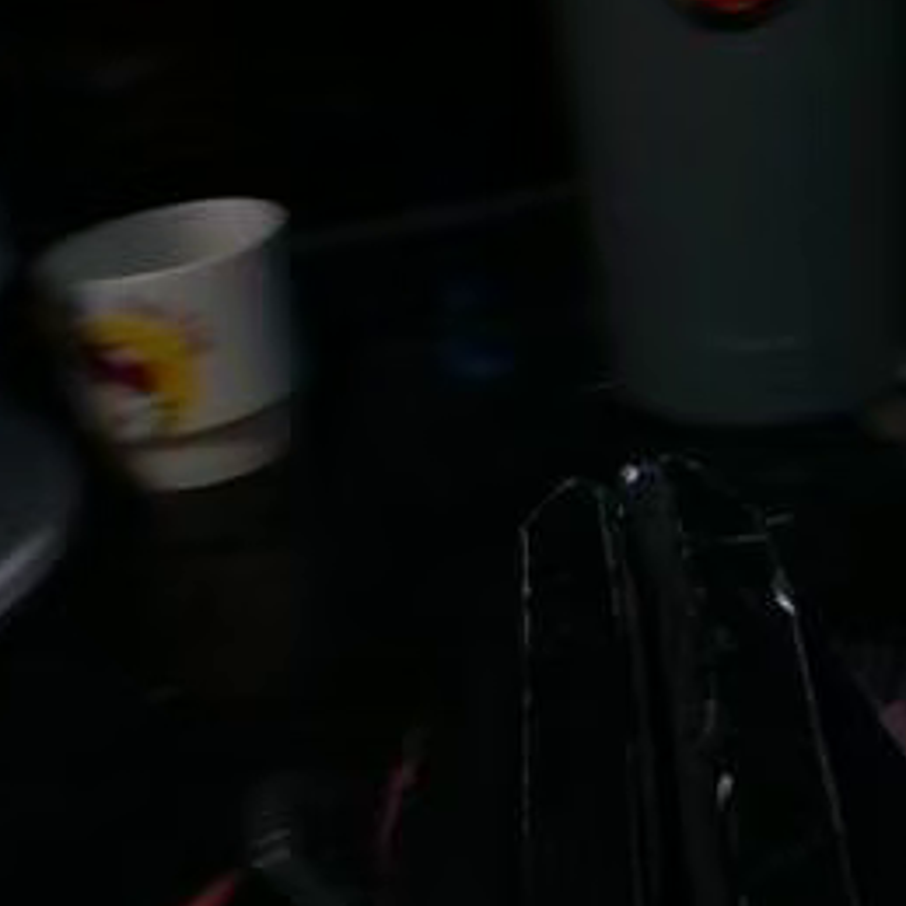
The physical length of the white cup near column 169, row 299 comes to roughly 4 inches.
A gripper closing on the white cup near column 169, row 299 needs an opening of about 3 inches.
In this image, the depth of the white cup near column 169, row 299 is roughly 18 inches.
